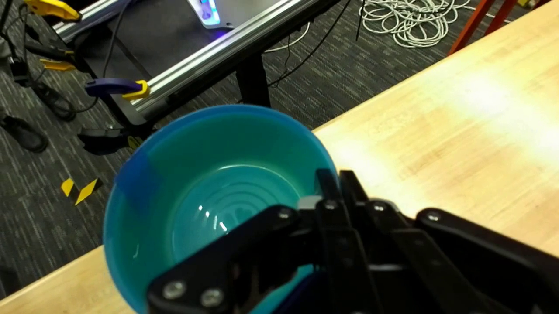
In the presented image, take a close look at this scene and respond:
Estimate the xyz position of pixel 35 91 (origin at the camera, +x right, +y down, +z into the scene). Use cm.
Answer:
(-118.1, -31.6, 155.2)

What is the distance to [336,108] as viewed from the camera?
152.1 cm

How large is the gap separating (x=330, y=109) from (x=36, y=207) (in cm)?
138.1

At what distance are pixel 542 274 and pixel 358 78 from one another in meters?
1.598

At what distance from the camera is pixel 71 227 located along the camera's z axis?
1.340 m

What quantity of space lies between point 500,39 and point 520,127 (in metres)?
0.131

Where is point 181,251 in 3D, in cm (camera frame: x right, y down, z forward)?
(-6.1, 5.9, 19.8)

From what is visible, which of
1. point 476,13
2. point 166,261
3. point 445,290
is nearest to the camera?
point 445,290

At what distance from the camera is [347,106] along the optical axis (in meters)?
1.522

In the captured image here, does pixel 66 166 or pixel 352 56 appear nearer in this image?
pixel 66 166

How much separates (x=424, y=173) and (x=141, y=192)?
10.48 inches

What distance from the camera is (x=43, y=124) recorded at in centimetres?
160.6

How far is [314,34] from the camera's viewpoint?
5.796 ft

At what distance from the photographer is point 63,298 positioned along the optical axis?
0.974 ft

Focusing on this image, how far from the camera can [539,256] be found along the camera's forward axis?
98 millimetres

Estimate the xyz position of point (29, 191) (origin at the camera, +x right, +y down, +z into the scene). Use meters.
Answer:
(-1.122, 0.154, 1.441)

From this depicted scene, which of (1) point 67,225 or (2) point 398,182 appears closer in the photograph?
(2) point 398,182

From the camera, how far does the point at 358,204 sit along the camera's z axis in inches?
5.23

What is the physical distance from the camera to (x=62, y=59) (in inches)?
26.55

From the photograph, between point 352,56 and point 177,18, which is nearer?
point 177,18

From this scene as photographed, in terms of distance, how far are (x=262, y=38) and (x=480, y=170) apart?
41.1 cm

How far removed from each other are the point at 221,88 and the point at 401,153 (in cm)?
140.9

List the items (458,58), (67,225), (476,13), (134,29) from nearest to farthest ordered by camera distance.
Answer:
(458,58) < (134,29) < (476,13) < (67,225)
